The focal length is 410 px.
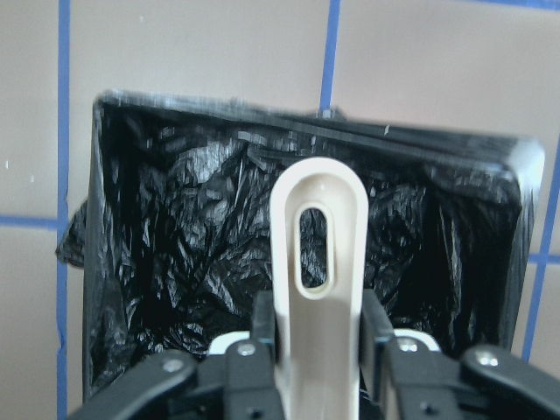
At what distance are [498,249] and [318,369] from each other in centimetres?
21.3

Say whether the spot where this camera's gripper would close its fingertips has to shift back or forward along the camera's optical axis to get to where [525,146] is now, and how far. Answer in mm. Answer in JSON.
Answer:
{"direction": "forward", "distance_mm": 116}

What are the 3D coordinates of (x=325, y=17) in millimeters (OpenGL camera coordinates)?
(35, 173, -369)

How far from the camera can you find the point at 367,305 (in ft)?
0.454

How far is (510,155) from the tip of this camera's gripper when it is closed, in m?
0.194

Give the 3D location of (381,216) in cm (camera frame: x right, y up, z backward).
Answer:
(8.5, -0.7, -36.8)

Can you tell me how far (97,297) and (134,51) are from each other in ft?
0.718

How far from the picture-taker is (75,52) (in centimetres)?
36.4

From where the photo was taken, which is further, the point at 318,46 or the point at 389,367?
the point at 318,46

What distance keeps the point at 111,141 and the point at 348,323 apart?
0.226 meters

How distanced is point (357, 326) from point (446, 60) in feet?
1.057

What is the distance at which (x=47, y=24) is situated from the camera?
0.359 meters

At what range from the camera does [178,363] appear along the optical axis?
0.102 meters

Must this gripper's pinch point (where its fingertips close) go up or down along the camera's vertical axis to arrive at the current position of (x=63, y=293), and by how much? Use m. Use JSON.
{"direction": "down", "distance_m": 0.043}

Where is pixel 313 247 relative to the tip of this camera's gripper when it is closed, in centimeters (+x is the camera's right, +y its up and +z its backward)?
(1.3, 0.4, -20.9)

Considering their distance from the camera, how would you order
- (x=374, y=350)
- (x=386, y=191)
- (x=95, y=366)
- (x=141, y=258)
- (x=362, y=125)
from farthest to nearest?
(x=386, y=191), (x=141, y=258), (x=95, y=366), (x=362, y=125), (x=374, y=350)

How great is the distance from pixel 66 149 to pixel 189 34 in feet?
0.505

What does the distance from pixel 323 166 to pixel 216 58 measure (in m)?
0.280

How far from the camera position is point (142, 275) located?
1.091 ft

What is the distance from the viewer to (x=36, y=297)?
39.4cm

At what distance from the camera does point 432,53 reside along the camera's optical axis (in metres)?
0.378

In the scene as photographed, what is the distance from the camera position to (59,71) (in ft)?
1.200

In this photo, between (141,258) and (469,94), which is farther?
(469,94)

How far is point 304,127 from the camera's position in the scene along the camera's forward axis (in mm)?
276

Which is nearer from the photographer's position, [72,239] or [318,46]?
[72,239]

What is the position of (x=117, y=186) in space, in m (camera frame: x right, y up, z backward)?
(-0.124, 0.016, -0.300)

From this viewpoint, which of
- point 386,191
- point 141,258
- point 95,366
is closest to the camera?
point 95,366
